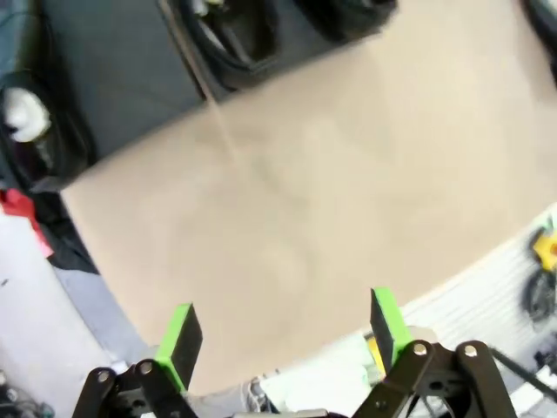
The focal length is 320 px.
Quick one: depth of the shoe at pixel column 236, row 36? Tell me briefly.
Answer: Somewhere near 0.267 meters.
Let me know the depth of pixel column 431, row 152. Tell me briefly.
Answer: Around 0.417 meters.
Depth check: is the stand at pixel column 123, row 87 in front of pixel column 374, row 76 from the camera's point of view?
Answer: yes
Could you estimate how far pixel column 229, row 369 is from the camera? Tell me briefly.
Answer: The camera is 0.451 meters from pixel column 229, row 369.
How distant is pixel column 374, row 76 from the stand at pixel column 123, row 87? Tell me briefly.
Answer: The distance is about 0.319 meters.
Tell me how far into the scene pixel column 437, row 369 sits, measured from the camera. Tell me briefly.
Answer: About 0.084 meters from the camera.
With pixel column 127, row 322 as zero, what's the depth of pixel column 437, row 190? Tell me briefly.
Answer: Just about -0.942 meters.
